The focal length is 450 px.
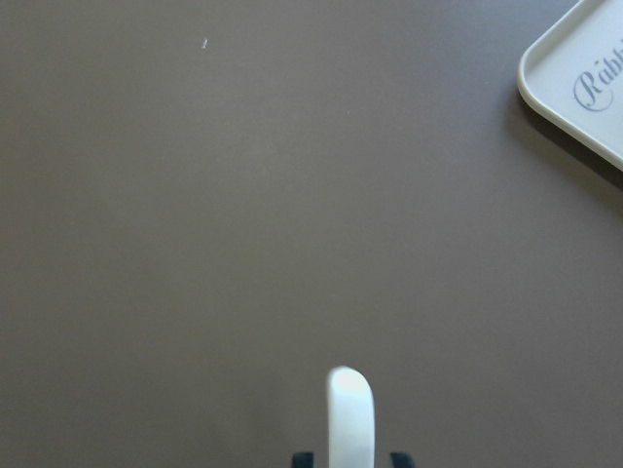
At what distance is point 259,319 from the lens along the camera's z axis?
258 mm

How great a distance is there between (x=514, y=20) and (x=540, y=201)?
0.478ft

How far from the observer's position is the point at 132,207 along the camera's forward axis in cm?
29.2

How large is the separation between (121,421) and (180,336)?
53 millimetres

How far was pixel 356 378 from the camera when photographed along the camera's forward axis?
234 mm

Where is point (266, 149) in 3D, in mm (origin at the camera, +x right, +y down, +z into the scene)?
(-31, -55, 301)

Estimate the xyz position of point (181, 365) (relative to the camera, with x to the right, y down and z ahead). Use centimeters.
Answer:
(-7.3, 7.4, 25.2)

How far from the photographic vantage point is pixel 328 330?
0.829 feet

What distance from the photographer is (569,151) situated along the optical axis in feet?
0.928

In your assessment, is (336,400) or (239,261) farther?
(239,261)

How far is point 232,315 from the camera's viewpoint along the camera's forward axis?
0.854 ft

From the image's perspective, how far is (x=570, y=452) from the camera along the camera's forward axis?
221 mm

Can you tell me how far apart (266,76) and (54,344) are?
0.222 m

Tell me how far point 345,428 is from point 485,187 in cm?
17.3

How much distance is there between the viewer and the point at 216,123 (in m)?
0.312

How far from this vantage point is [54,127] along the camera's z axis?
0.322 meters

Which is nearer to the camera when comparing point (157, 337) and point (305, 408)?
point (305, 408)

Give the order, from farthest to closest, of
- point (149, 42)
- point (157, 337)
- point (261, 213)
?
point (149, 42), point (261, 213), point (157, 337)

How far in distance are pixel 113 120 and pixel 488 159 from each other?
0.844 feet

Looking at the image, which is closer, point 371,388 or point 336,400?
point 336,400

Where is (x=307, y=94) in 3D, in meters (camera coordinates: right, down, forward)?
(-0.004, -0.097, 0.316)

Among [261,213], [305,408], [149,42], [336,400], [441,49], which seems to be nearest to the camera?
[336,400]

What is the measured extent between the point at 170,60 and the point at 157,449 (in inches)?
10.37
